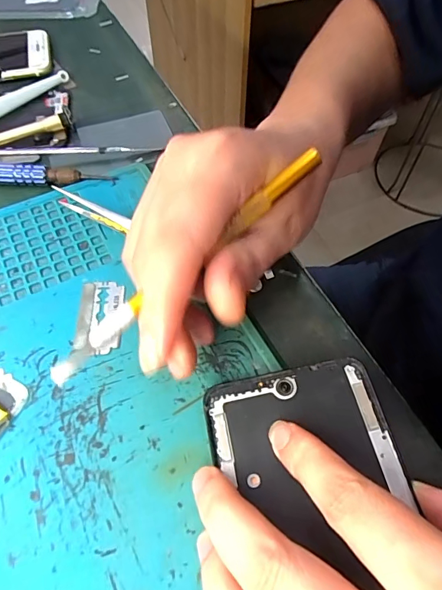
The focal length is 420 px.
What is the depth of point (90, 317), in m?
0.215
